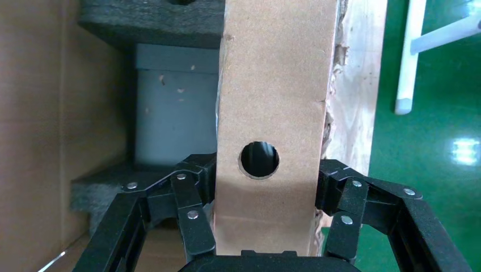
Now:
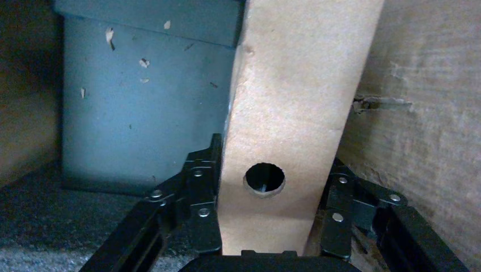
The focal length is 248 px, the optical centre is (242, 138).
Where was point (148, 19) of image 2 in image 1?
[182, 65]
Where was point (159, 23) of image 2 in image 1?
[188, 67]
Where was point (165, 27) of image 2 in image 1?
[192, 69]
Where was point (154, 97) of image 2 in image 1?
[187, 109]
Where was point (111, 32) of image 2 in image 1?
[162, 75]
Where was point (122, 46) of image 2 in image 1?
[168, 82]
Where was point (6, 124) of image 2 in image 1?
[109, 131]
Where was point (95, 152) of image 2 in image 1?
[154, 146]
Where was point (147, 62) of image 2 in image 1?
[182, 89]
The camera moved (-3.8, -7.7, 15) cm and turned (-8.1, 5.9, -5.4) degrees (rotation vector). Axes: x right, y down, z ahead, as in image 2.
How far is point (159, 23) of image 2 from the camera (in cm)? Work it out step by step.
Same point in image 1: (188, 67)
Lens distortion: small
Without the rotation = (188, 67) rotated by (8.1, -5.9, 5.4) degrees = (166, 18)
Shift in x = 166 - 159 = 7 px, too small to triangulate
Depth ≈ 22.3 cm
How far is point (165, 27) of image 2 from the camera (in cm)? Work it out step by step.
Same point in image 1: (192, 69)
Lens distortion: small
Without the rotation = (192, 69) rotated by (8.1, -5.9, 5.4) degrees = (170, 21)
Shift in y = 21 - 27 = -6 px, too small to triangulate
Depth ≈ 22.5 cm
